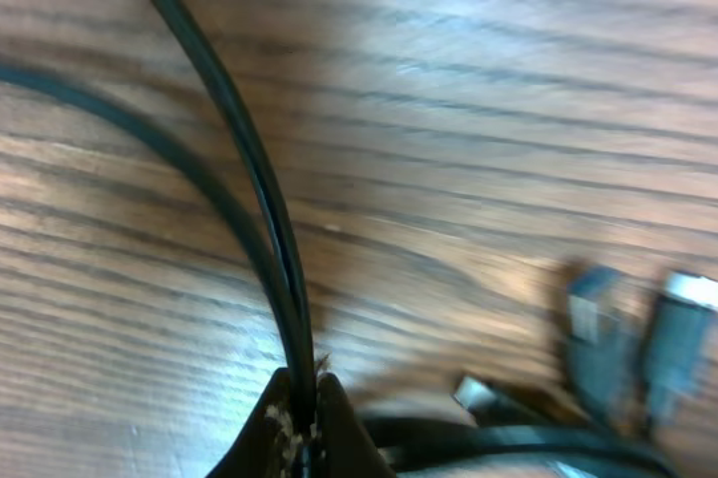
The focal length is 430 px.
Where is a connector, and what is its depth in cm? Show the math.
Pixel: (693, 298)
Endpoints: (648, 341), (703, 359)
Apparent size = √((703 − 648)² + (359 − 341)²) = 58 px
Real size ≈ 1.5 cm
Depth = focal length × real size ÷ apparent size = 430 × 1.5 ÷ 58 = 11.1 cm
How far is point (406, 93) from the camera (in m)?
0.087
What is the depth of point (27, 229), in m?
0.096
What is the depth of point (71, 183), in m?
0.093
